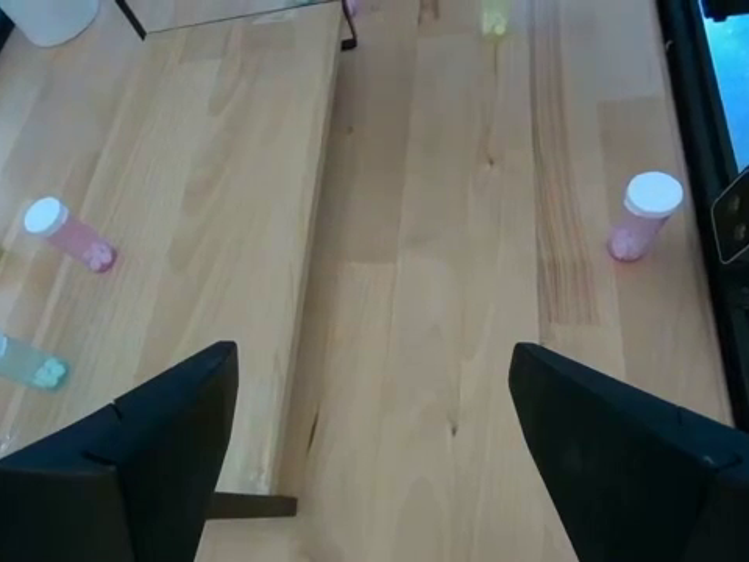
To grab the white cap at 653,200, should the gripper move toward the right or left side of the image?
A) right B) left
A) right
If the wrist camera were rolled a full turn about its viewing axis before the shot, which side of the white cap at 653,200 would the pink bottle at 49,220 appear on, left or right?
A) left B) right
A) left
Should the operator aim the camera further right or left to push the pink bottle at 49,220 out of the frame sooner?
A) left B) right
B) right
